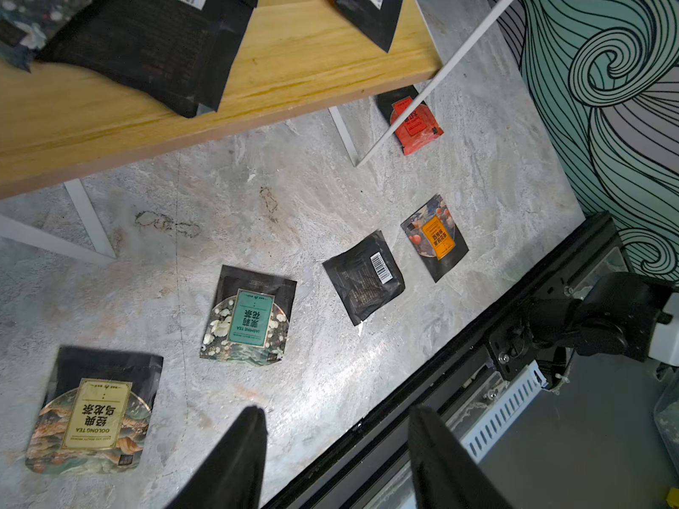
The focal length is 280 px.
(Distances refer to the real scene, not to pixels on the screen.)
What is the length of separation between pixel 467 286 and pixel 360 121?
263 millimetres

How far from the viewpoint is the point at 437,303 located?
386 millimetres

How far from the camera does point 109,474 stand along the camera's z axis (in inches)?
9.29

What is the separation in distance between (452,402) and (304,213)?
297mm

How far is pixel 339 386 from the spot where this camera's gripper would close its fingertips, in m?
0.241

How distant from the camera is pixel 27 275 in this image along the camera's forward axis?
0.237 metres

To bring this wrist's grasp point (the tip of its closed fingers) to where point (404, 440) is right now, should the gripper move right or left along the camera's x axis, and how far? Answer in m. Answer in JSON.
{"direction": "right", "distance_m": 0.079}

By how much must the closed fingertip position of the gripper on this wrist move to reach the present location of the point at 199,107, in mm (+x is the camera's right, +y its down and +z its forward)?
(-71, -122, 51)

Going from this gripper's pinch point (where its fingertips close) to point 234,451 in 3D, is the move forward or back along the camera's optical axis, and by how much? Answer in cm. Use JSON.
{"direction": "back", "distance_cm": 2.3}

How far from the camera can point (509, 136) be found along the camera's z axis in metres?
0.495

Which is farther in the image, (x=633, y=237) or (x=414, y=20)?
(x=633, y=237)

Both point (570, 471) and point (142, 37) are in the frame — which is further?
point (570, 471)

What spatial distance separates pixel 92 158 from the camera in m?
0.130

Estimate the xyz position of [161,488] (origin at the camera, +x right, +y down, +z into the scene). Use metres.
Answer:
(-0.158, 0.195, 0.248)

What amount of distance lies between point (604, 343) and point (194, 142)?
0.440 metres

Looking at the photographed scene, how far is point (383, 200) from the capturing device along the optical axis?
14.94 inches

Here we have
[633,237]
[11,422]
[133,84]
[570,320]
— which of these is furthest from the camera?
[633,237]

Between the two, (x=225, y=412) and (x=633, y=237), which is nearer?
(x=225, y=412)

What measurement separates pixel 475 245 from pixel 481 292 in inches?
2.58

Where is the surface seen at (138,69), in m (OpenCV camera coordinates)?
(-0.095, -0.082, 0.136)

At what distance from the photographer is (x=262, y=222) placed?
0.316m

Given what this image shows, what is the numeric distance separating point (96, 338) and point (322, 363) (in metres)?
0.211

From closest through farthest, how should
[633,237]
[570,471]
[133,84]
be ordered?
[133,84], [570,471], [633,237]

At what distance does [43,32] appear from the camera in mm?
122

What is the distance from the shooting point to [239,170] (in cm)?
31.5

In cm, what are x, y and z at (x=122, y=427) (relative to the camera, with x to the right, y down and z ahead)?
(-18.7, 14.0, 24.2)

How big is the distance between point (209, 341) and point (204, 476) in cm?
23.4
